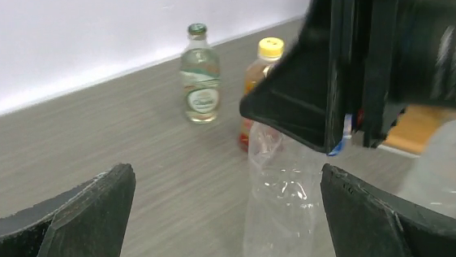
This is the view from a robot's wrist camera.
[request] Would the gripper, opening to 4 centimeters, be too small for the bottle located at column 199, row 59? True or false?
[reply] true
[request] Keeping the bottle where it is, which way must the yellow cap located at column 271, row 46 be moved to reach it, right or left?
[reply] left
